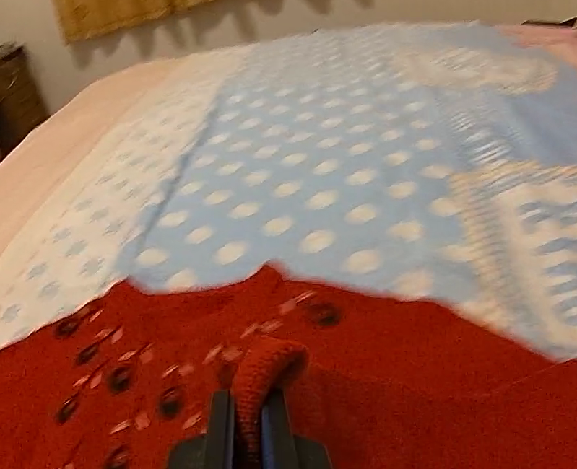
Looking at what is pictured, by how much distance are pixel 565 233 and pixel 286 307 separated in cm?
29.8

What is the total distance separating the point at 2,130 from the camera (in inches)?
78.77

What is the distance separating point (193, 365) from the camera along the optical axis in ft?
1.13

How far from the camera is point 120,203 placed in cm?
59.3

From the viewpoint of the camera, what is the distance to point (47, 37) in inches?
81.96

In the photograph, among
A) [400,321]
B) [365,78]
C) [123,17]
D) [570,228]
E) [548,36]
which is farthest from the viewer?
[123,17]

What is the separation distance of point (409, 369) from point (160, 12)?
2153mm

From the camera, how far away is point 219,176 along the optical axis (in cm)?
60.2

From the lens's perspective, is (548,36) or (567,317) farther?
(548,36)

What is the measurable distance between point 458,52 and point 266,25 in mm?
1380

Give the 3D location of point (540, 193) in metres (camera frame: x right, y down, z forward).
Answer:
(0.290, -0.054, 0.452)

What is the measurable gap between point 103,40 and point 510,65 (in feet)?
6.79

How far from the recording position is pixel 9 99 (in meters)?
1.99

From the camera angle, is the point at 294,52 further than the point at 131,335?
Yes

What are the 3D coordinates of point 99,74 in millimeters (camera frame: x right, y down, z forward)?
(-1032, -932, 2229)

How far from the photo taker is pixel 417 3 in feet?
6.15

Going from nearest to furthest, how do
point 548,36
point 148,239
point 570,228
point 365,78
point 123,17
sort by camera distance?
1. point 570,228
2. point 148,239
3. point 365,78
4. point 548,36
5. point 123,17

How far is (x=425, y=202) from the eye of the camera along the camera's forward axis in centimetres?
46.7

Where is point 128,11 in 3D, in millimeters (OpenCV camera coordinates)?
(-766, -1156, 1947)

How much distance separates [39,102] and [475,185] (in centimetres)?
253.1

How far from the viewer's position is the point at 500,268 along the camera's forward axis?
37.5 cm

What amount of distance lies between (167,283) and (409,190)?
28.2 centimetres
